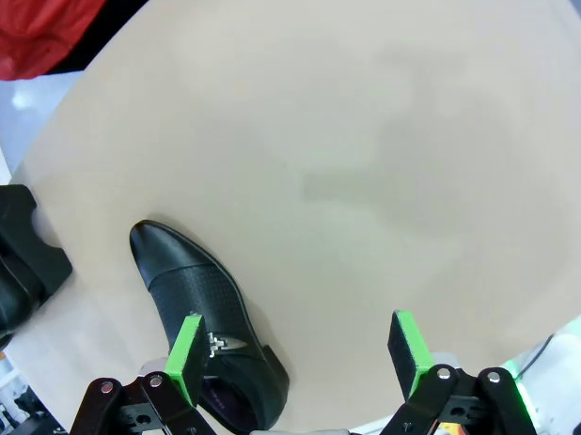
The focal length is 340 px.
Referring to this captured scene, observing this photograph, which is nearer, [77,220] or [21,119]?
[77,220]

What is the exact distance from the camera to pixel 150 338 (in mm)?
433

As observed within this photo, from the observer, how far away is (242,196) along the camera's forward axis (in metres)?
0.354

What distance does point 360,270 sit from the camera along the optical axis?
34.5 cm

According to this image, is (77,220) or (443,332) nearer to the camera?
(443,332)

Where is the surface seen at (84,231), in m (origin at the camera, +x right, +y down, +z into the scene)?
(-0.288, 0.018, 0.416)

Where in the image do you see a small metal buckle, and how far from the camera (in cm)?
[220,344], 32.4 cm

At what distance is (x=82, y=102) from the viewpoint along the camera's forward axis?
370 millimetres

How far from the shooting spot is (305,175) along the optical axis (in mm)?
335

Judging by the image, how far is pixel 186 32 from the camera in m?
0.322

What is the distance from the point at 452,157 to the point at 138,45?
365 millimetres

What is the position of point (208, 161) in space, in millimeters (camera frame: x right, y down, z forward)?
(-87, -60, 352)

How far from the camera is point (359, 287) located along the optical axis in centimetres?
35.0

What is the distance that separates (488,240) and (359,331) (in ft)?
0.563

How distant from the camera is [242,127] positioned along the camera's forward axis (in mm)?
336

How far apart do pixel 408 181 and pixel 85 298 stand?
47.6 cm

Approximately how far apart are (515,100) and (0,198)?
64.9cm

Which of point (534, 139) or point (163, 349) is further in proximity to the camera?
point (163, 349)
